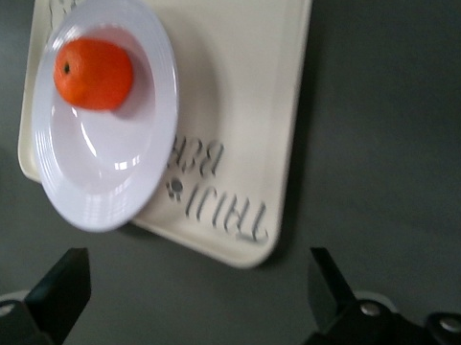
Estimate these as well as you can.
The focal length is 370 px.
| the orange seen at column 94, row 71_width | 70 millimetres. |
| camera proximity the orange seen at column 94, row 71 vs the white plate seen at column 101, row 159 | The orange. |
